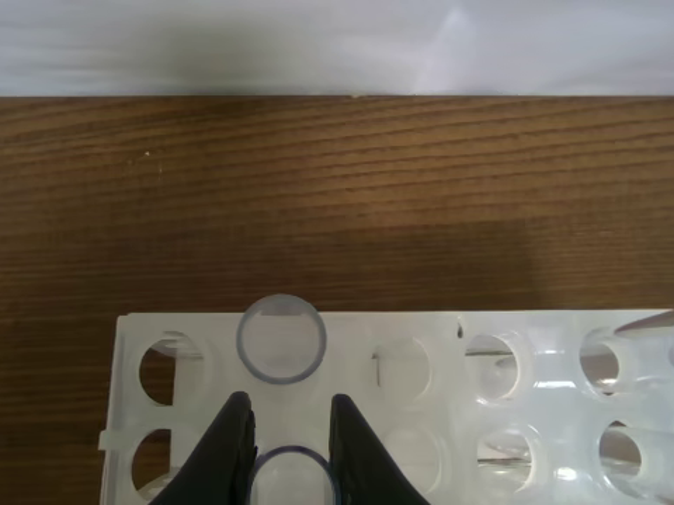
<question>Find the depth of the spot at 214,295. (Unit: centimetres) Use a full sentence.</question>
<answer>The picture puts the spot at 214,295 at a depth of 21 cm.</answer>
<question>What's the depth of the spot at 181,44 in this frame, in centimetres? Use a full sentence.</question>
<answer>The camera sees the spot at 181,44 at a depth of 21 cm.</answer>
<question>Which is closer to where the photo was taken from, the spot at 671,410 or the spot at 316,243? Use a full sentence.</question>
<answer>Depth-wise, of the spot at 671,410 and the spot at 316,243, the nearer is the spot at 671,410.</answer>
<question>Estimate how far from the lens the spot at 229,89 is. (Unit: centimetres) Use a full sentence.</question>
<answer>The range from the camera to the spot at 229,89 is 25 cm.</answer>
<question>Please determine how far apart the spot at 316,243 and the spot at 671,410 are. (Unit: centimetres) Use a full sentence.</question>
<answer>The spot at 316,243 and the spot at 671,410 sit about 15 cm from each other.</answer>
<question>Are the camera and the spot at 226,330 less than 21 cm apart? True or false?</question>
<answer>true</answer>
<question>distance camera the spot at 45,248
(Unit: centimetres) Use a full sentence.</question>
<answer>The camera sees the spot at 45,248 at a depth of 21 cm.</answer>
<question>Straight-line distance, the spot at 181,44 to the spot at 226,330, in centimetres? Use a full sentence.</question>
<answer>Measured point to point, the spot at 181,44 and the spot at 226,330 are 16 cm apart.</answer>
